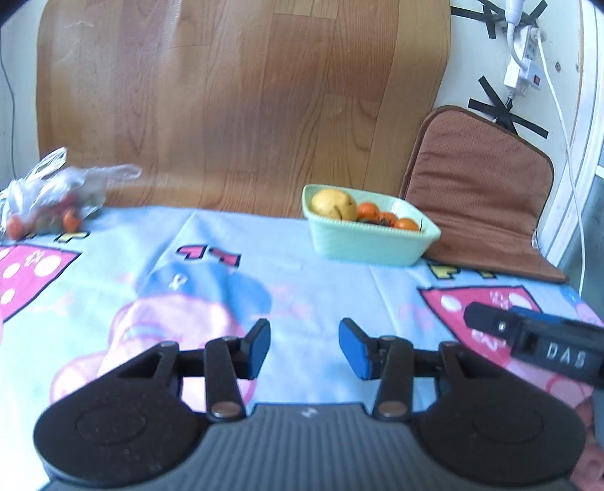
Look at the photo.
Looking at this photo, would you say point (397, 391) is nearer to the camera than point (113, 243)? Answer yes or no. yes
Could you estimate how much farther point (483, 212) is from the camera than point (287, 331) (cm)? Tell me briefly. Along the optical axis, point (483, 212) is offset behind point (287, 331) by 24.8 centimeters.
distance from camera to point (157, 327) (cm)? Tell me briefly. Relative to the camera, point (157, 327) sits at a depth of 19.7 centimeters.
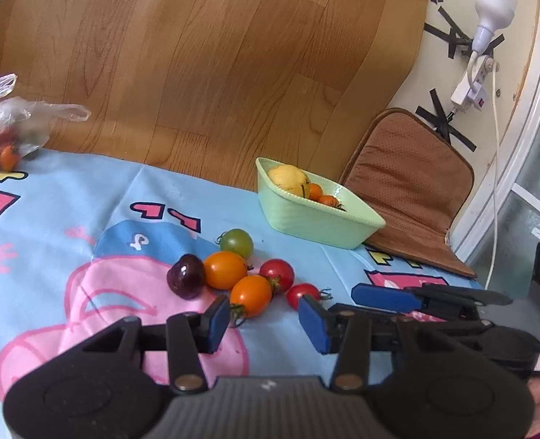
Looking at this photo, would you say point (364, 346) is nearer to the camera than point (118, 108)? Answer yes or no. yes
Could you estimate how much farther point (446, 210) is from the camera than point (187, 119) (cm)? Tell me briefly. Along the optical axis, point (446, 210) is offset behind point (187, 119) by 18.7 centimeters.
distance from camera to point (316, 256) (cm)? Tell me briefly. Relative to the camera, point (316, 256) sits at a depth of 30.2 centimeters.
